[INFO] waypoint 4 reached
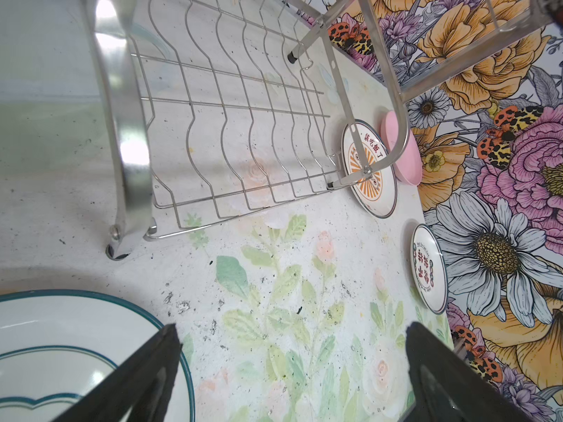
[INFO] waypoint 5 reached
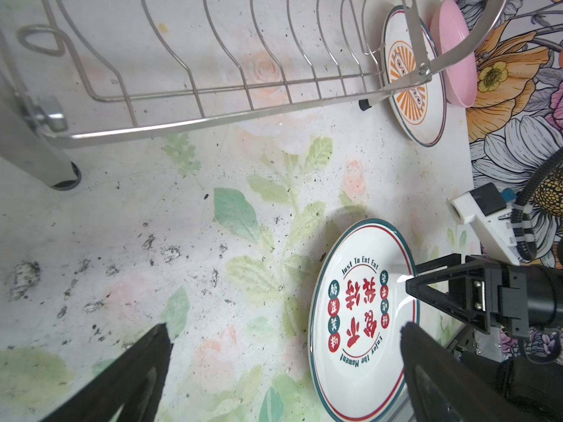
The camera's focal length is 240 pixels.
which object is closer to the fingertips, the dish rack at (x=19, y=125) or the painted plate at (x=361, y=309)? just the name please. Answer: dish rack
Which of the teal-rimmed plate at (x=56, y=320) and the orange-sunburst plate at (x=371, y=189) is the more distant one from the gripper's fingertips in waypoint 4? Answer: orange-sunburst plate
